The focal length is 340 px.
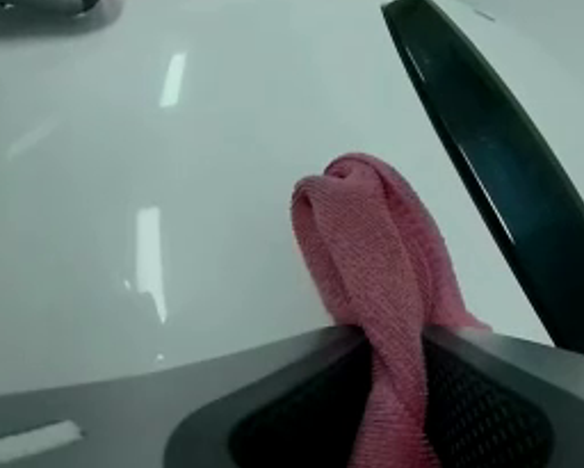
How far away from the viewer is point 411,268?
109 mm

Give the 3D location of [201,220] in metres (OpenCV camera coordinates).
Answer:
(-0.037, -0.005, 0.150)

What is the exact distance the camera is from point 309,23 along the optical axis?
0.221m

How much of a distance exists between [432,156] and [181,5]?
0.691 feet

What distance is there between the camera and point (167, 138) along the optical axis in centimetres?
16.8

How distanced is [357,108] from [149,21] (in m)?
0.158

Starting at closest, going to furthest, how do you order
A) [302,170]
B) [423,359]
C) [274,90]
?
[423,359], [302,170], [274,90]

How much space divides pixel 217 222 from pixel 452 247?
0.103 metres

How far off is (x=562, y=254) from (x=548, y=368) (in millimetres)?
97

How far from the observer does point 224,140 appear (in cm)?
16.9

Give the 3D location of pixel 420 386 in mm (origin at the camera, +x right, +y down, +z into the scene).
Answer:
(33, 45, 92)

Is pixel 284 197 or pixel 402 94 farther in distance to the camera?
pixel 402 94

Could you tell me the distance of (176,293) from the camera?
136 mm

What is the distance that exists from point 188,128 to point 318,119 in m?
0.067

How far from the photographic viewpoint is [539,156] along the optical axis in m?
0.145

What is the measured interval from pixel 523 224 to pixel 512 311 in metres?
0.044

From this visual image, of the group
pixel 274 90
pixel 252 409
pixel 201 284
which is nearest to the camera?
pixel 252 409

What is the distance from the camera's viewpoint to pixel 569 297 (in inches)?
4.97

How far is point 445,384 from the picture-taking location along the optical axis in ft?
0.288

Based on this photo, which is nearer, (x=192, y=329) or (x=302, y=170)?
(x=192, y=329)

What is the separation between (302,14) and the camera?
226 millimetres

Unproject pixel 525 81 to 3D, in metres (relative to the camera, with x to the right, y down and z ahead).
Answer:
(0.157, -0.101, 0.182)

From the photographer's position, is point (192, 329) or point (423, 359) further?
point (192, 329)
